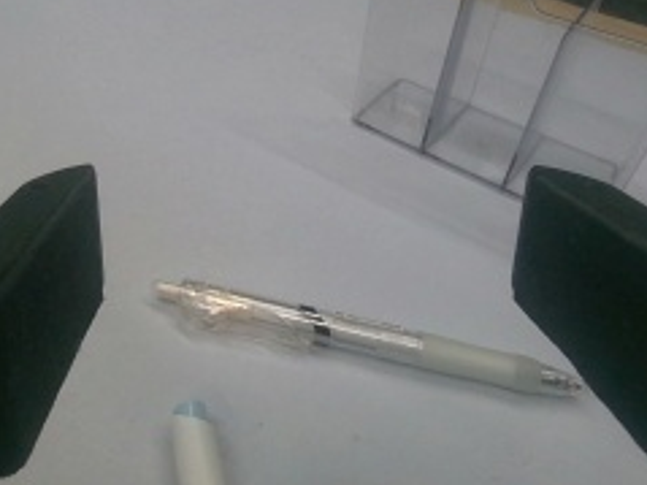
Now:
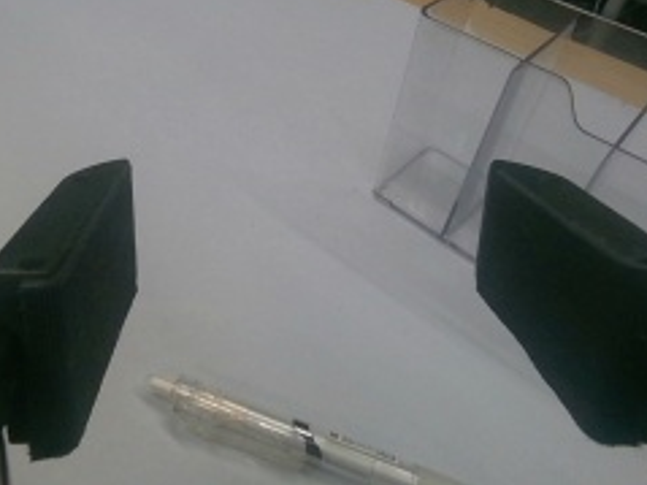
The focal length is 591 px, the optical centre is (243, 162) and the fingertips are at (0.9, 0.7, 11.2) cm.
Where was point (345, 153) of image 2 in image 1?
[320, 92]
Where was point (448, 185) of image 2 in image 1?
[421, 108]
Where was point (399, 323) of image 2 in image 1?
[390, 224]
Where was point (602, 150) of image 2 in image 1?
[559, 30]
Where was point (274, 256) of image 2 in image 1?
[264, 177]
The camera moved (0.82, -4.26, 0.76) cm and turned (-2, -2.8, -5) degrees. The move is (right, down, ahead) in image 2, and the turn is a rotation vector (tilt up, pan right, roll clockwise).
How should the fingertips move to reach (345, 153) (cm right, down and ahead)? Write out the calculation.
Match in image 1: (320, 92)
Lens distortion: small
With the camera's turn undone = (320, 92) rotated by (2, 2.8, 5) degrees = (357, 79)
Shift in y = 79 - 153 = -74 px
Pixels from centre = 79 - 162 = -83 px
Depth = (focal length * move down - pixels from centre * move ahead) / shift = (591 * (-4.26) - (-83) * 0.76) / (-74) = (-2517.66 - (-63.08)) / (-74) = -2454.58 / (-74) = 33.2 cm
Right of the camera = (x - centre x) * depth / focal length = (345 - 243) * 33.2 / 591 = 5.7 cm
Down from the camera = (y - centre y) * depth / focal length = (153 - 162) * 33.2 / 591 = -0.5 cm
From the fingertips = (right, down, depth) - fingertips = (5.7, -0.5, 33.2) - (0.9, 0.7, 11.2) = (4.8, -1.2, 22.0) cm
Would closing now pinch that exact spot? no
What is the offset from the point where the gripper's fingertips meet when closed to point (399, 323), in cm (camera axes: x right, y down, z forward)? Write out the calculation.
Match in image 1: (390, 224)
Lens distortion: small
With the camera's turn undone = (390, 224) rotated by (2, 2.8, 5) degrees = (415, 218)
Shift in y = 218 - 323 = -105 px
Pixels from centre = 218 - 162 = 56 px
Depth = (focal length * move down - pixels from centre * move ahead) / shift = (591 * (-4.26) - 56 * 0.76) / (-105) = (-2517.66 - 42.56) / (-105) = -2560.22 / (-105) = 24.4 cm
Right of the camera = (x - centre x) * depth / focal length = (399 - 243) * 24.4 / 591 = 6.4 cm
Down from the camera = (y - centre y) * depth / focal length = (323 - 162) * 24.4 / 591 = 6.6 cm
From the fingertips = (right, down, depth) - fingertips = (6.4, 6.6, 24.4) - (0.9, 0.7, 11.2) = (5.5, 5.9, 13.2) cm
Would closing now pinch that exact spot? no
